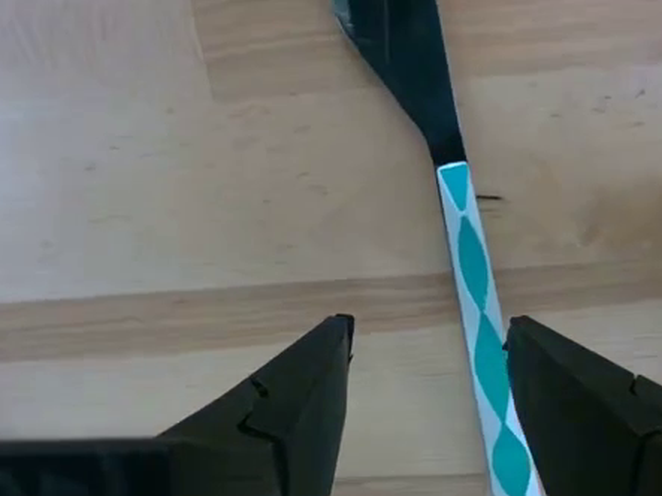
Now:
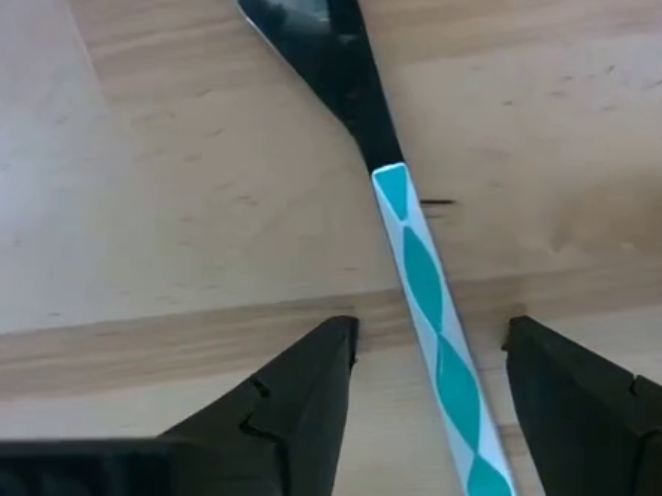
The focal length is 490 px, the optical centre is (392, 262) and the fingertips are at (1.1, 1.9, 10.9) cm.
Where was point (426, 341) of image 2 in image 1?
[469, 321]
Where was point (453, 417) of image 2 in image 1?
[486, 391]
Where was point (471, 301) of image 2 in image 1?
[511, 286]
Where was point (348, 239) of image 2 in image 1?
[408, 227]
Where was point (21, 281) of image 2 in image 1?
[111, 251]
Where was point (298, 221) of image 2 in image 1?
[365, 209]
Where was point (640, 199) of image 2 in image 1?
[661, 204]
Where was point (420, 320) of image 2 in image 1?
[466, 301]
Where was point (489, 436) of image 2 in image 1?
[514, 412]
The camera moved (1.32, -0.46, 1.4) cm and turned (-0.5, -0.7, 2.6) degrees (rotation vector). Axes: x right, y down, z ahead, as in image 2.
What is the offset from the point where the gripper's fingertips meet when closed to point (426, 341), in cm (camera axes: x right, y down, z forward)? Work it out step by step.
Same point in image 1: (469, 321)
Lens distortion: small
Corrected for the turn = (469, 321) rotated by (0.5, 0.7, -2.6) degrees = (478, 313)
Disparity in x = 478 - 426 = 52 px
Pixels from centre = 478 - 392 = 86 px
Depth = (focal length × move right - pixels from centre × move ahead) / disparity = (490 × 1.32 - 86 × 1.4) / 52 = (646.8 - 120.4) / 52 = 526.4 / 52 = 10.1 cm
Right of the camera = (x - centre x) × depth / focal length = (426 - 392) × 10.1 / 490 = 0.7 cm
Down from the camera = (y - centre y) × depth / focal length = (341 - 262) × 10.1 / 490 = 1.6 cm
From the fingertips = (right, down, depth) - fingertips = (0.7, 1.6, 10.1) - (1.1, 1.9, 10.9) = (-0.4, -0.3, -0.8) cm
Is that point where the fingertips would close? yes
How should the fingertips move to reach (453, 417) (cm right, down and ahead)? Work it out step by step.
Same point in image 1: (486, 391)
Lens distortion: small
Corrected for the turn = (486, 391) rotated by (0.5, 0.7, -2.6) degrees = (498, 382)
Disparity in x = 498 - 453 = 45 px
Pixels from centre = 498 - 392 = 106 px
Depth = (focal length × move right - pixels from centre × move ahead) / disparity = (490 × 1.32 - 106 × 1.4) / 45 = (646.8 - 148.4) / 45 = 498.4 / 45 = 11.1 cm
Right of the camera = (x - centre x) × depth / focal length = (453 - 392) × 11.1 / 490 = 1.4 cm
Down from the camera = (y - centre y) × depth / focal length = (417 - 262) × 11.1 / 490 = 3.5 cm
From the fingertips = (right, down, depth) - fingertips = (1.4, 3.5, 11.1) - (1.1, 1.9, 10.9) = (0.3, 1.6, 0.2) cm
Is that point where the fingertips would close? maybe
